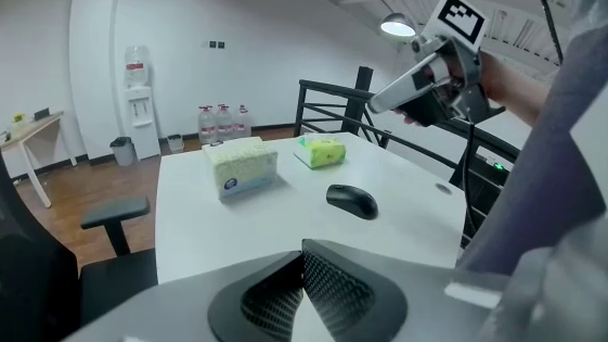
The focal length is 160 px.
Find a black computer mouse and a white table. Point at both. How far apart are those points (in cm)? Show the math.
Black computer mouse: pixel (352, 203), depth: about 30.3 cm
White table: pixel (260, 222), depth: about 26.6 cm
Offset across the image: about 17.1 cm
Depth offset = 30.3 - 26.6 = 3.7 cm
Total distance = sqrt(offset across the image^2 + depth offset^2) = sqrt(17.1^2 + 3.7^2) = 17.5 cm
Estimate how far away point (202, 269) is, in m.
0.177
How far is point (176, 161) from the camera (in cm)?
38.3
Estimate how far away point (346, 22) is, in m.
2.457
